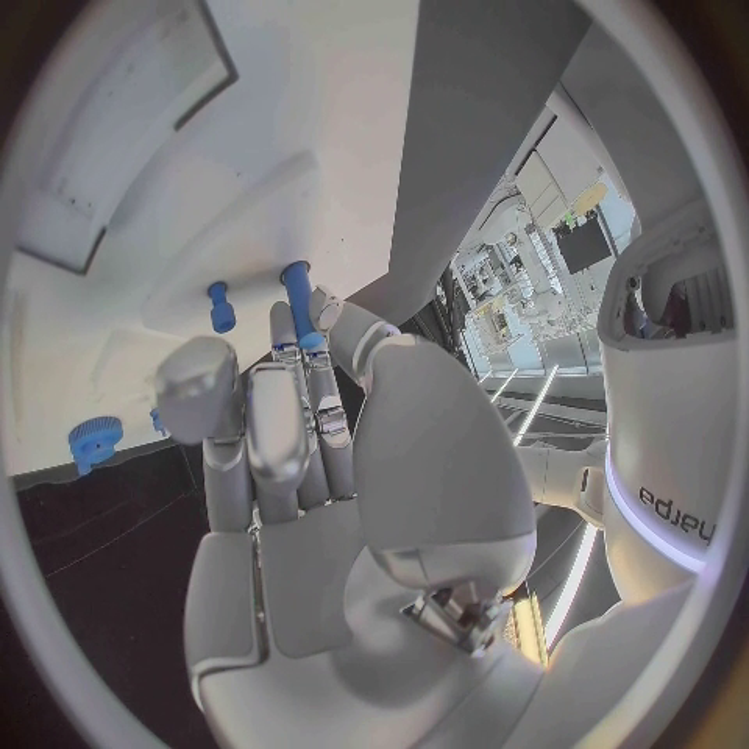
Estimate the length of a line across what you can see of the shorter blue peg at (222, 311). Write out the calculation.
Physical span ≈ 2.4 cm
Edges: (218, 281), (225, 332)
Apparent span = √((225 - 218)² + (332 - 281)²) = 51 px
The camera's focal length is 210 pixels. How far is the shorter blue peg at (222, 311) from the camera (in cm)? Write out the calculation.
Depth = focal length × physical span / apparent span = 210 × 2.4 / 51 = 9.9 cm
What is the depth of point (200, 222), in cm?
6.2
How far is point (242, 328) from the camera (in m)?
0.151
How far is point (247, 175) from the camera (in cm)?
6.0
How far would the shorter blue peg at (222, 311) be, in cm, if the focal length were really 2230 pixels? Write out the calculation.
Depth = focal length × physical span / apparent span = 2230 × 2.4 / 51 = 104.9 cm
